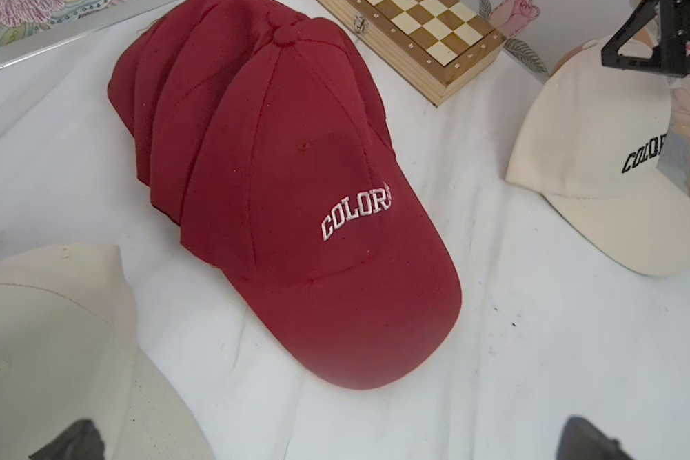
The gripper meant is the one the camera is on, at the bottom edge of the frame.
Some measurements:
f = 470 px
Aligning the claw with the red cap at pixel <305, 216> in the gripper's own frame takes 0.02 m left and 0.06 m down.
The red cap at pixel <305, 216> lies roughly 0.21 m from the fingertips.
